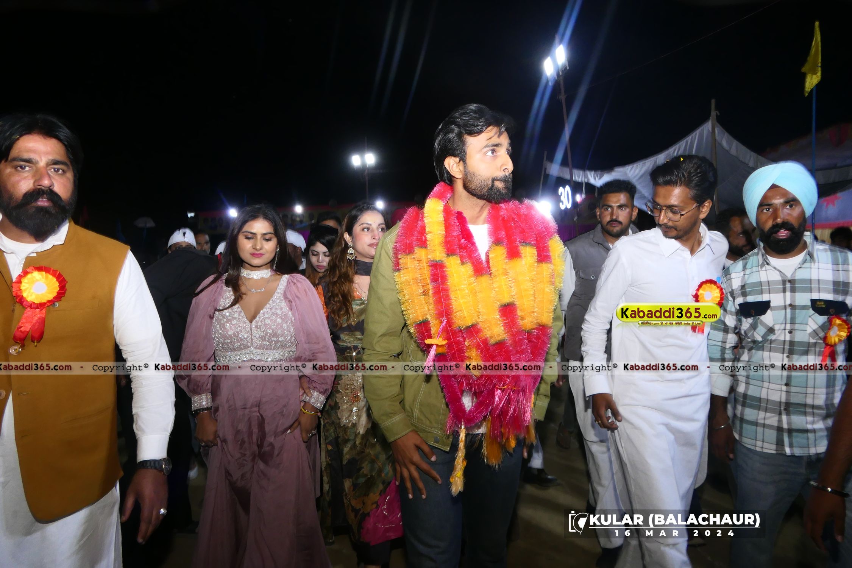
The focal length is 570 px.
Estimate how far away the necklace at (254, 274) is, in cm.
214.0
